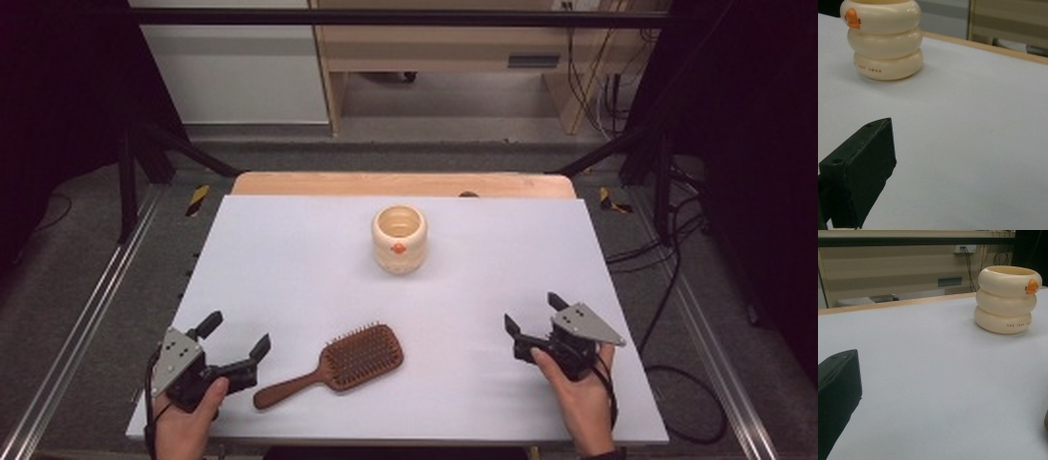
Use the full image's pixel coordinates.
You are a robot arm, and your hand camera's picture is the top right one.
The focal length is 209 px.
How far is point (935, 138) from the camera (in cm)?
21.2
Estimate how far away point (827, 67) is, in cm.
32.4
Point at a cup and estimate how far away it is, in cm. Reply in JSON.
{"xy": [884, 40], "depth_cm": 26.1}
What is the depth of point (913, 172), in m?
0.179
